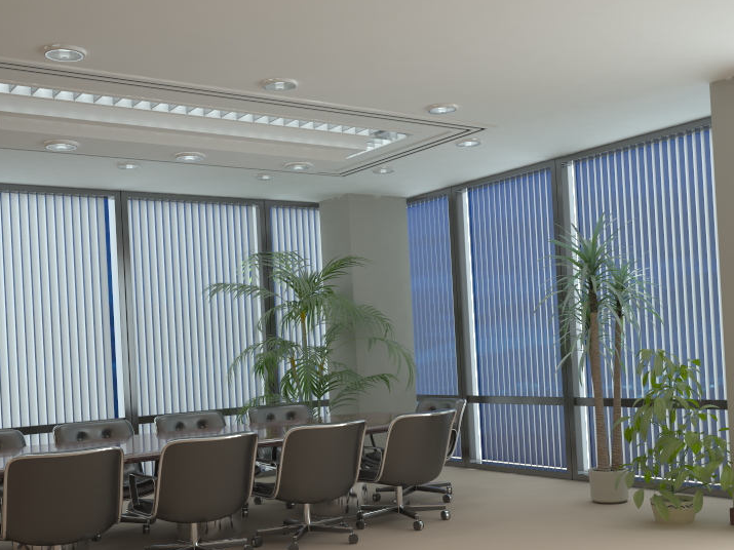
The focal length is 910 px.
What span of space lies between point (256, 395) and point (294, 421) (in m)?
2.35

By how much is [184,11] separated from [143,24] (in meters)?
0.27

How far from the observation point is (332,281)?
1020 cm

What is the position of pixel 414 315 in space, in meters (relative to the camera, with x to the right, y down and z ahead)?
(0.56, 0.48, 10.60)

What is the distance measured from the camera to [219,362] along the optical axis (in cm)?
971

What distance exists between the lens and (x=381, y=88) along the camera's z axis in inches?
238

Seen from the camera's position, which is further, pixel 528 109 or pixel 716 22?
pixel 528 109

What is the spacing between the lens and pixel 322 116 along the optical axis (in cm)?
669

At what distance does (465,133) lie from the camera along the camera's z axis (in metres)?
7.38

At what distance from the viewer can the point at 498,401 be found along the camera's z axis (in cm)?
922

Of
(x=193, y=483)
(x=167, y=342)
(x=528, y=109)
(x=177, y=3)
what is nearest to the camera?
(x=177, y=3)

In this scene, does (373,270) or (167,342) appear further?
(373,270)

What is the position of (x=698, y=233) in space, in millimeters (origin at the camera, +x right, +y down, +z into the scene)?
(2730, -340, 7429)

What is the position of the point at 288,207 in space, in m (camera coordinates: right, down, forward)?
(-0.88, -0.75, 10.35)

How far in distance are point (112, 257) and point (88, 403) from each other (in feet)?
4.87

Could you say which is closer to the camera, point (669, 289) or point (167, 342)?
point (669, 289)

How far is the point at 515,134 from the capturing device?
24.8 ft

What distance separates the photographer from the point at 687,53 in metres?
5.61

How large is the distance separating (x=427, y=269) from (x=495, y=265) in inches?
44.5

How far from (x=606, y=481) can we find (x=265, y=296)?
4.43 m

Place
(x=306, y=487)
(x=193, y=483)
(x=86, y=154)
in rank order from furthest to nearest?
1. (x=86, y=154)
2. (x=306, y=487)
3. (x=193, y=483)

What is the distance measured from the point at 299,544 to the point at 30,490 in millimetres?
1968

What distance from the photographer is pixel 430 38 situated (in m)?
5.13
